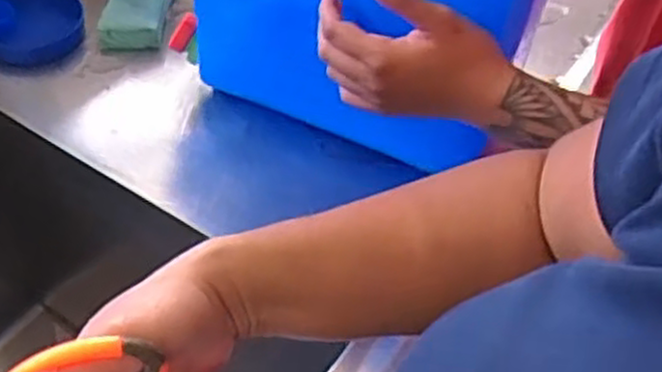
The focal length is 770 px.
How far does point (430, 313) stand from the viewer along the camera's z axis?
0.408m

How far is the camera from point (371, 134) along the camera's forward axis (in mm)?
695

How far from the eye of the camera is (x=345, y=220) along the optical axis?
1.301 feet

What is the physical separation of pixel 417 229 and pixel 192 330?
0.406 ft

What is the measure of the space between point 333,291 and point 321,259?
0.020m

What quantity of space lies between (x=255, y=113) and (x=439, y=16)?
0.273m

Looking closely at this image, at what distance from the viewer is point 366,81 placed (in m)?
0.564

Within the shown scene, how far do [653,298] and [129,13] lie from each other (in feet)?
2.264

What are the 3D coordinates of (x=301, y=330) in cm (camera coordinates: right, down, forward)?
(-1.6, 7.4, 40.2)

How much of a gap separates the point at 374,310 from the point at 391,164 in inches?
12.90

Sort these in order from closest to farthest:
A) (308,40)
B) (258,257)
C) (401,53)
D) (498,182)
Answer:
1. (258,257)
2. (498,182)
3. (401,53)
4. (308,40)

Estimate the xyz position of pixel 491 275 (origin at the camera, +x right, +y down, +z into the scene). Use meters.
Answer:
(0.077, 0.044, 0.399)

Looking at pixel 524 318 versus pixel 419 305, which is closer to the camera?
pixel 524 318

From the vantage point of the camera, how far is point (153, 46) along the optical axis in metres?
0.808

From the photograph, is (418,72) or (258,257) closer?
(258,257)

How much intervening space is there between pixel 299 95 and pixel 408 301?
0.333 meters

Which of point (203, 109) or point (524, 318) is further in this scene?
point (203, 109)

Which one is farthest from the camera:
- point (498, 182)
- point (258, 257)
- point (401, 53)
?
point (401, 53)

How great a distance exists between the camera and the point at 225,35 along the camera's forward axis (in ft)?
2.259

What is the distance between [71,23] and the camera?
811 mm

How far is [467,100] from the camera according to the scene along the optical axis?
558 mm

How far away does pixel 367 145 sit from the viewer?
0.710m

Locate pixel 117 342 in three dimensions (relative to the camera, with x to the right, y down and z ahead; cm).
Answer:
(-8.7, 6.4, 30.8)
